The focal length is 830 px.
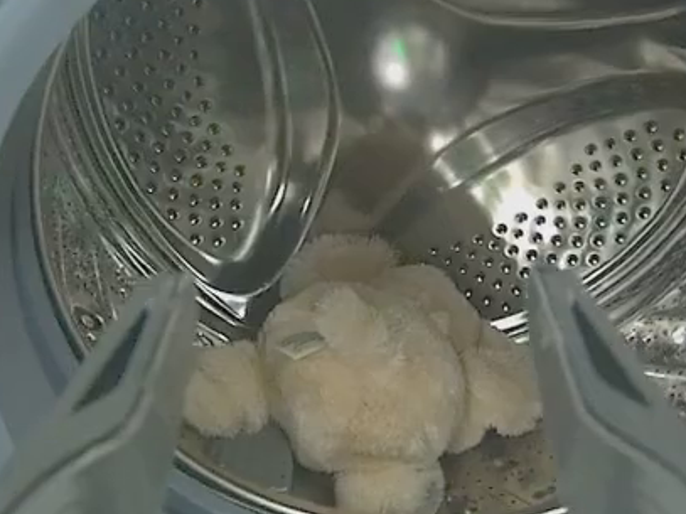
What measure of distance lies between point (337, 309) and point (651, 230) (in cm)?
28.7

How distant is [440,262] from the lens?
2.141 feet

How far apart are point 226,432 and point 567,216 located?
1.002 ft

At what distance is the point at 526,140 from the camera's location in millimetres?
609

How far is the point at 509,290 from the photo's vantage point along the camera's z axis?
651mm

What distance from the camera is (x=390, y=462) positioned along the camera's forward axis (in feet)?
1.68

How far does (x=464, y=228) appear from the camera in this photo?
0.64 m

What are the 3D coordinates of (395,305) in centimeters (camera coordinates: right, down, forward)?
(3.1, 3.2, 52.6)

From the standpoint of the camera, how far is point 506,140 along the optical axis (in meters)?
0.61

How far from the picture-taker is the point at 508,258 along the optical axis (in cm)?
65.0

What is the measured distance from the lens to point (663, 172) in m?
0.62

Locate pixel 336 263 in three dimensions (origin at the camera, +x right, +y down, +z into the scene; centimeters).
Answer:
(-0.8, 0.5, 59.7)

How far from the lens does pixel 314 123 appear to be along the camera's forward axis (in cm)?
60.9

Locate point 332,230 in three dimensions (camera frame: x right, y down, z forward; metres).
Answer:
(-0.011, -0.021, 0.643)
